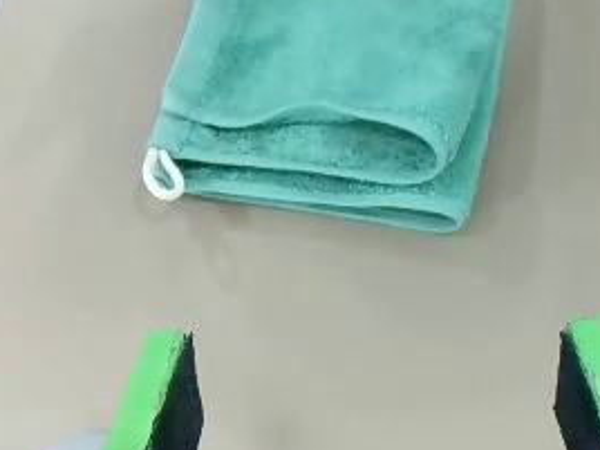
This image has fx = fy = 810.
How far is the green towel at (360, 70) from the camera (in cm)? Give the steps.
Physical size ≈ 17.1 cm
Opposite edges: (180, 47), (497, 88)
Apparent size = √((497 − 180)² + (88 − 47)²) = 320 px
Distance = focal length × physical size / apparent size = 810 × 17.1 / 320 = 43.3 cm
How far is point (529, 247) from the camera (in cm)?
38.7
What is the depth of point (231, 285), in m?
0.392
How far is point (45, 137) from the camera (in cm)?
44.5
